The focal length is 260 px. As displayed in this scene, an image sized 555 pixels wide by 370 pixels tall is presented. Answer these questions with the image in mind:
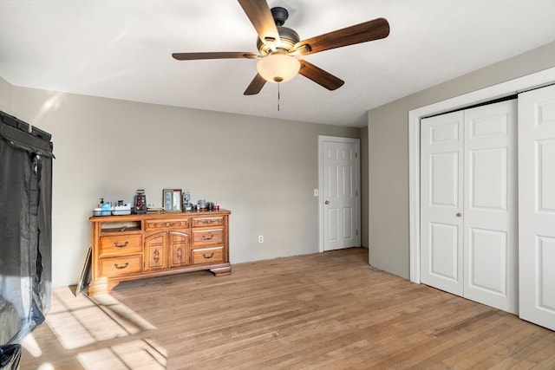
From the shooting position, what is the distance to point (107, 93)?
321cm

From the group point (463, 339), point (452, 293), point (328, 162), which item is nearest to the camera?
point (463, 339)

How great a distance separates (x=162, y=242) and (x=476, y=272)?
3.52m

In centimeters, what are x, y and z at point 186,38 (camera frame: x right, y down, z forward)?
(-71, -113, 204)

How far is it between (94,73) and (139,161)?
1.22 meters

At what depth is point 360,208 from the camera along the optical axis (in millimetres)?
5168

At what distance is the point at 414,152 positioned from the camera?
10.8 ft

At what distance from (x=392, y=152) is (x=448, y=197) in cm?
92

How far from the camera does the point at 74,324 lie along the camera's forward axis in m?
2.30

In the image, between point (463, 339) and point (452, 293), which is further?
point (452, 293)

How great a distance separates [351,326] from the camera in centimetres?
227

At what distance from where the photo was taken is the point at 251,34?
199 cm

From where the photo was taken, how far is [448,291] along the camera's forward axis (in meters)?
2.97

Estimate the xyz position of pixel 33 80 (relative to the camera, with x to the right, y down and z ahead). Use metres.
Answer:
(-2.60, -1.12, 2.81)

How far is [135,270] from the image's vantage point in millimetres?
3088

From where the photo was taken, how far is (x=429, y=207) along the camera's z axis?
3.20 metres

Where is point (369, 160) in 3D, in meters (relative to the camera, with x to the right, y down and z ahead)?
(1.39, -0.37, 3.97)

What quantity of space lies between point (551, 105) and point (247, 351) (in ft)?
10.3

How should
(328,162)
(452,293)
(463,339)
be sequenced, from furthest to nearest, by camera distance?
(328,162)
(452,293)
(463,339)

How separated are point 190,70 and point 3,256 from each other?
2.10 meters

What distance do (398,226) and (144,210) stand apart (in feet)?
10.8

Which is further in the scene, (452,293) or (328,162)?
(328,162)

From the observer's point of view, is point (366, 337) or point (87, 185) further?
point (87, 185)
